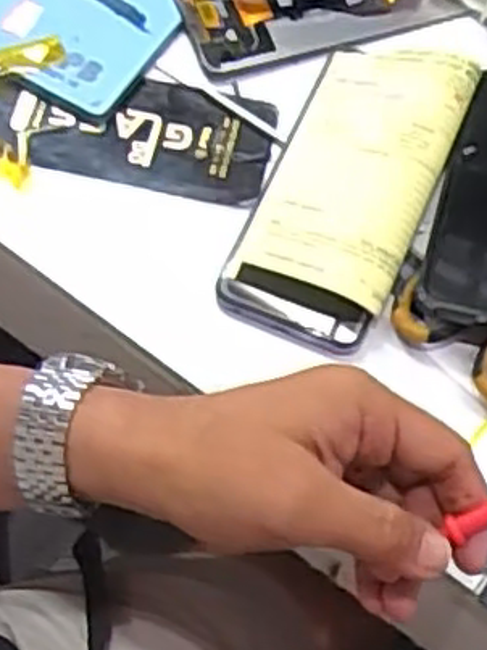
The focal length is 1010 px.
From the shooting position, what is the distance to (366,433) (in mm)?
360

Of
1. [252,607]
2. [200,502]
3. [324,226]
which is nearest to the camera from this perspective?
[200,502]

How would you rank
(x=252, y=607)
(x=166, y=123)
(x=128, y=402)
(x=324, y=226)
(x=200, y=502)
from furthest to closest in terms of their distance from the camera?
1. (x=252, y=607)
2. (x=166, y=123)
3. (x=324, y=226)
4. (x=128, y=402)
5. (x=200, y=502)

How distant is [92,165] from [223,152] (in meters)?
0.069

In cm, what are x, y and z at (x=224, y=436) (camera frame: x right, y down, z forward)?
(-0.7, 4.0, 35.8)

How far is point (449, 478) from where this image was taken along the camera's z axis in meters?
0.373

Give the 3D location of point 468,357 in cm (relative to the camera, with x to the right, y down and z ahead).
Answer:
(10.7, 1.6, 48.5)

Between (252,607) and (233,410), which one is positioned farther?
(252,607)

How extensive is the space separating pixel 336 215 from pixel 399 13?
0.161 m

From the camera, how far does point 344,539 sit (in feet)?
1.104

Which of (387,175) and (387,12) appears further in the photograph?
(387,12)

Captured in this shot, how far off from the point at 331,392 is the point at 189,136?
22.6cm

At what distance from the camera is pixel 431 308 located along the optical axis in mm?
475

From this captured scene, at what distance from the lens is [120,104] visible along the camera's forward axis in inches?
21.56

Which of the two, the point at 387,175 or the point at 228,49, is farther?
the point at 228,49

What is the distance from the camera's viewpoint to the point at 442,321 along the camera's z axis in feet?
1.567

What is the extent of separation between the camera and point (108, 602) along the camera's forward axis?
1.976 ft

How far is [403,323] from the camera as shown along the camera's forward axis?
19.04 inches

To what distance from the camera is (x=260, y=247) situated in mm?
481

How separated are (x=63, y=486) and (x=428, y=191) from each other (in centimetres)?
24.0

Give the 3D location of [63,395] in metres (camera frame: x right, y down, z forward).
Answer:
(-0.069, 0.027, 0.385)

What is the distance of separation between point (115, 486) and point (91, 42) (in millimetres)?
288

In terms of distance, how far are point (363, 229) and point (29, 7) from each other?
0.237 m
